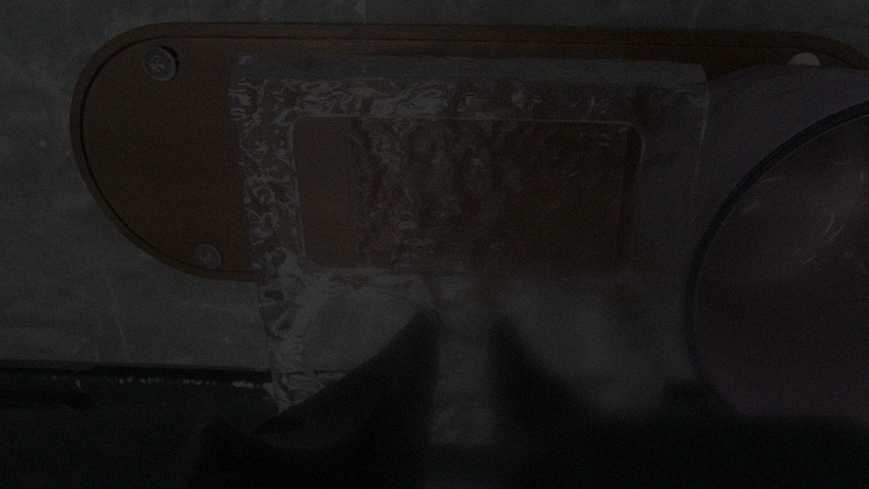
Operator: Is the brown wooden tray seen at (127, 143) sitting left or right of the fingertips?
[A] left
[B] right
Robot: [A] left
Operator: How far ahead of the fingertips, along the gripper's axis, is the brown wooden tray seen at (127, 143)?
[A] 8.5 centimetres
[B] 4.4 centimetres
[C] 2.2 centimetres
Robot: [A] 8.5 centimetres
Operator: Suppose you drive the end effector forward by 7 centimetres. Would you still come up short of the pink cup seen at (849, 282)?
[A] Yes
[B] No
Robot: [B] No
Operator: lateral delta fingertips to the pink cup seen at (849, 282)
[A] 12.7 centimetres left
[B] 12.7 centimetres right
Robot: [B] 12.7 centimetres right
